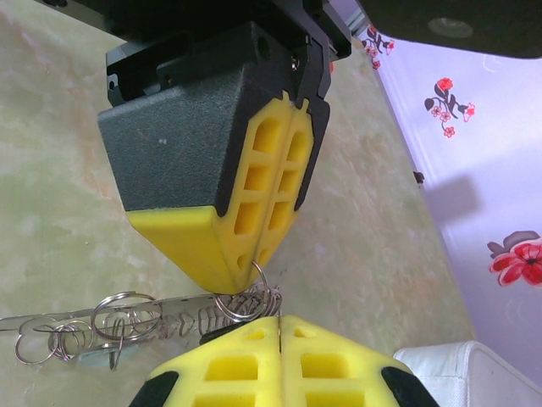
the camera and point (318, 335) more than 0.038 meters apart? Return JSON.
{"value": true}
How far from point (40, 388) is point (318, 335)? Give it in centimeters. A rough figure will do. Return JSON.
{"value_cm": 22}
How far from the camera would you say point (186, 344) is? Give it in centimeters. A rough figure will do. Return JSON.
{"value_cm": 27}
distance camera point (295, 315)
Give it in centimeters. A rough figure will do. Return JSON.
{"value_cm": 34}
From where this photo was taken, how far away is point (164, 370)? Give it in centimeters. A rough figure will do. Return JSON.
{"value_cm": 6}
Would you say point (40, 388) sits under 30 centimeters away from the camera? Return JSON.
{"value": true}
